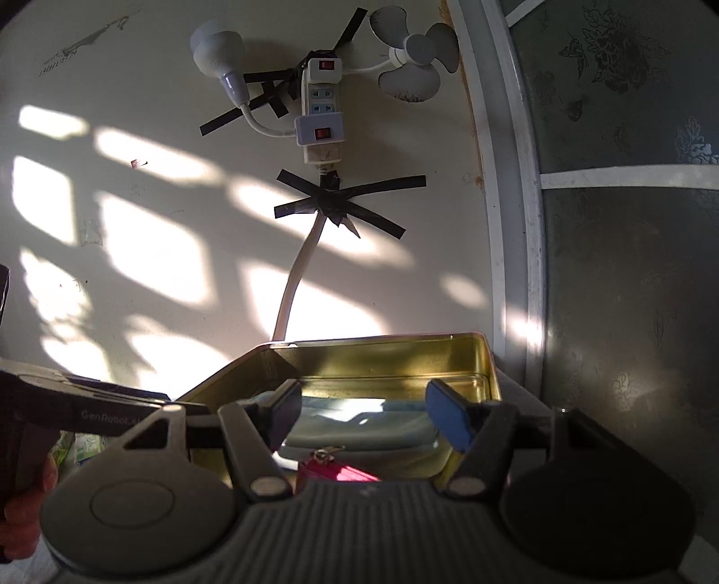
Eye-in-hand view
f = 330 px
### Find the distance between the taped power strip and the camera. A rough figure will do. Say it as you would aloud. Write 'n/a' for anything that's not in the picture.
Three hundred eighty-six millimetres.

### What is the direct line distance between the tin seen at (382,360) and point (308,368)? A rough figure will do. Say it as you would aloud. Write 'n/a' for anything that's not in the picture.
One hundred eight millimetres.

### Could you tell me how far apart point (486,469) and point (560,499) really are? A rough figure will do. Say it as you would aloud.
Eighteen millimetres.

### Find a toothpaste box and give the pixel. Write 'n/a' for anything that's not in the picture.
n/a

